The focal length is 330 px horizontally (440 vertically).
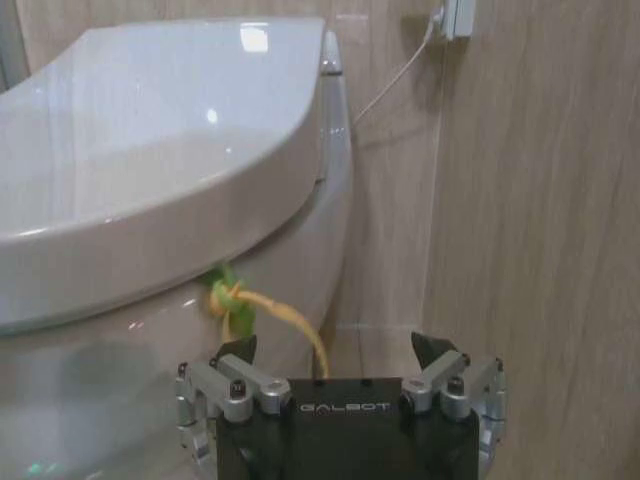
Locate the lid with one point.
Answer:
(149, 130)

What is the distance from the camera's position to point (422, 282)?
80.2 centimetres

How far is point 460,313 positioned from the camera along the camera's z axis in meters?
0.603

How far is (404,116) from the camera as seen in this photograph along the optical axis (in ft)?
2.469

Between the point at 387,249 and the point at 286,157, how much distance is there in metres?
0.566

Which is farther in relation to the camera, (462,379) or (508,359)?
(508,359)

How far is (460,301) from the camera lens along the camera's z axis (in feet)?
1.987

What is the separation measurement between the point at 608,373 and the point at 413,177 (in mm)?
524

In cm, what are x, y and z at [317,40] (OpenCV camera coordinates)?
(-0.7, -20.3, 42.6)

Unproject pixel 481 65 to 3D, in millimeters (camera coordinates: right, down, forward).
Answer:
(279, -234, 560)

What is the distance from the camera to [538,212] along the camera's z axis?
0.391 meters

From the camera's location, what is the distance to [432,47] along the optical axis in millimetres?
726

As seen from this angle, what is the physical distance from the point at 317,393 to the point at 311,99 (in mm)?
243

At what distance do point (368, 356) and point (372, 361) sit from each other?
1.4 cm

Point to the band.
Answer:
[229,300]

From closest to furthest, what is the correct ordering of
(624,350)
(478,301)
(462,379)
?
1. (462,379)
2. (624,350)
3. (478,301)

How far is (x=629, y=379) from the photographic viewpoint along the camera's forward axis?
0.865 feet

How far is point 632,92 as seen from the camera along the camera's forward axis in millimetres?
272

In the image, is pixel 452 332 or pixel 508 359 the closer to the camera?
pixel 508 359
